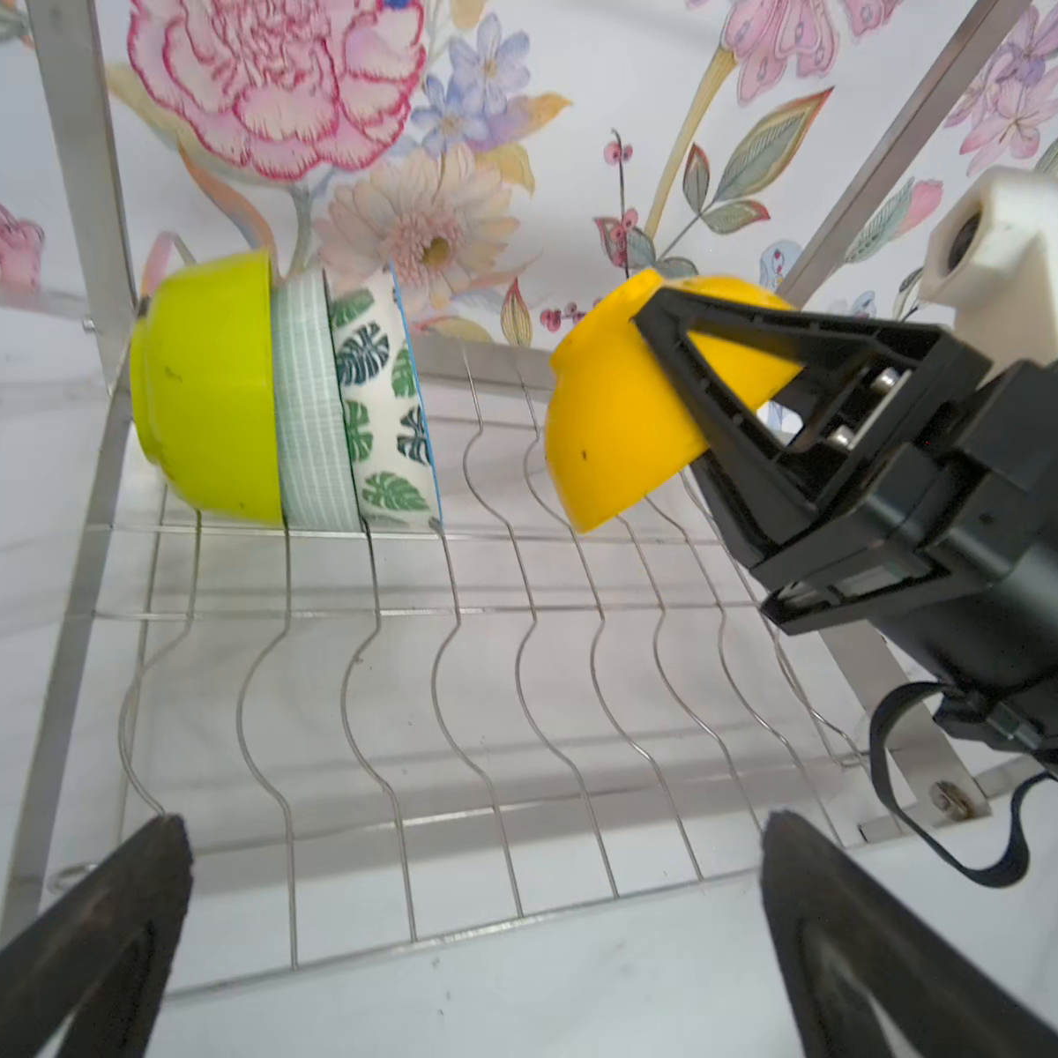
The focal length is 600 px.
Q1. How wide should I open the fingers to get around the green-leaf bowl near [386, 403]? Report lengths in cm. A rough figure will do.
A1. 3 centimeters.

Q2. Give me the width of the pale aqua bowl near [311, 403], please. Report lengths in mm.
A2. 26 millimeters.

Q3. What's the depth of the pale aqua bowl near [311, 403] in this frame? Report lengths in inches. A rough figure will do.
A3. 9 inches.

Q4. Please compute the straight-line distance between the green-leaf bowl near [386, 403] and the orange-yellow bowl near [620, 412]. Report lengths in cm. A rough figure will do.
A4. 9 centimeters.

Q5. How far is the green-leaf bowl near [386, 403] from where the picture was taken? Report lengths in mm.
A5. 230 millimeters.

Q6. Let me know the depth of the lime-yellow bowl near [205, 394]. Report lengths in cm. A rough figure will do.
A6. 21 centimeters.

